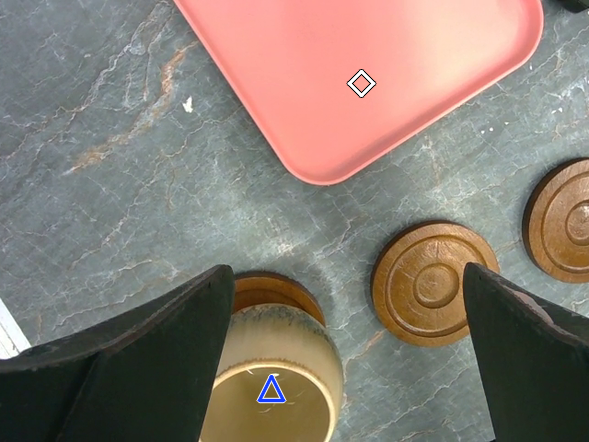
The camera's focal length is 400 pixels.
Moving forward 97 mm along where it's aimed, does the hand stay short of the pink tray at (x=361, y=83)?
Yep.
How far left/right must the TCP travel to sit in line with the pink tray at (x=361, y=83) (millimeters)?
10 mm to the right.
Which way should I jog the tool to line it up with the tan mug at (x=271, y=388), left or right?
Left.
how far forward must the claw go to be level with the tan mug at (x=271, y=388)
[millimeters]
5 mm.
